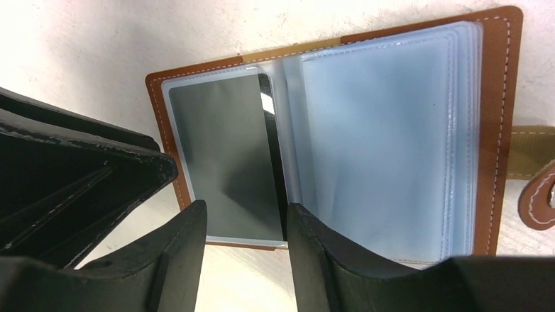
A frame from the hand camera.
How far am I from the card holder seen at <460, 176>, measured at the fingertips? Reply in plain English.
Measured at the fingertips, my distance to the card holder seen at <460, 176> is 3.6 in.
